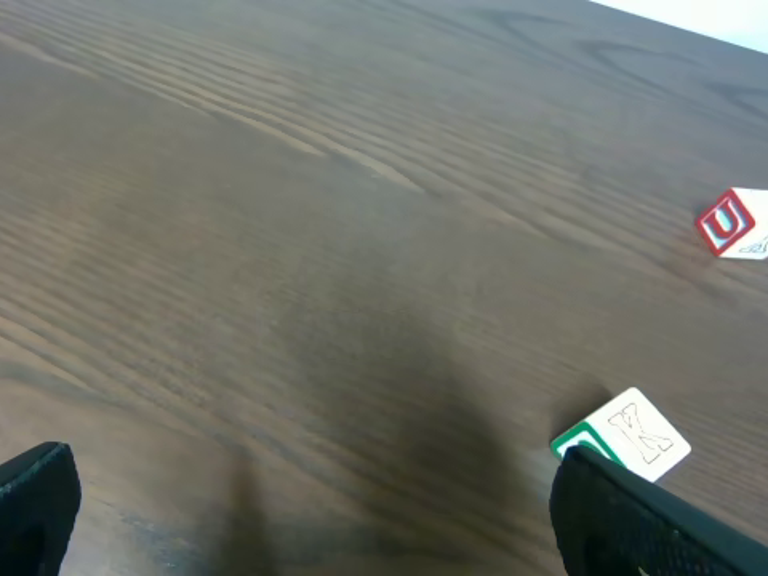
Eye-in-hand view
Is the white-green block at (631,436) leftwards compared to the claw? No.
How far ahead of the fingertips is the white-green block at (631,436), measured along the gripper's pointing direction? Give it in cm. 8
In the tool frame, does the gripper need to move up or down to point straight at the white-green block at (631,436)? down
